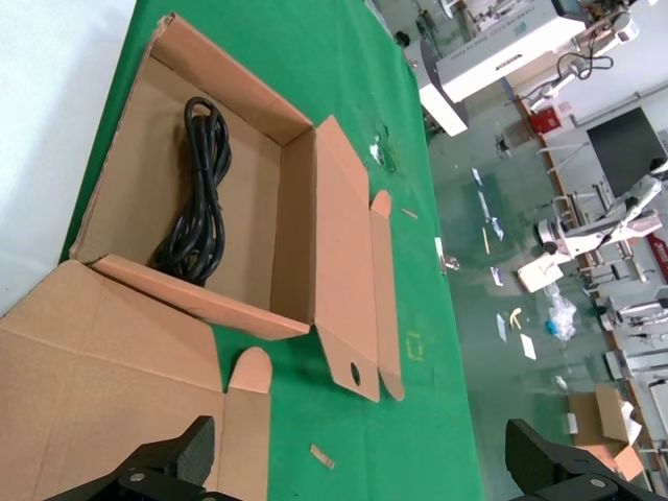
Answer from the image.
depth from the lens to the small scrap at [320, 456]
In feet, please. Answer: 1.3 feet.
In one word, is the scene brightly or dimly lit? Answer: Brightly
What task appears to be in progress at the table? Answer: Packing or unpacking a cable
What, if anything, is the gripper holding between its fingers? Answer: Nothing
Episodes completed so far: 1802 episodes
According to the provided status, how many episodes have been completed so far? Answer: 1802 episodes
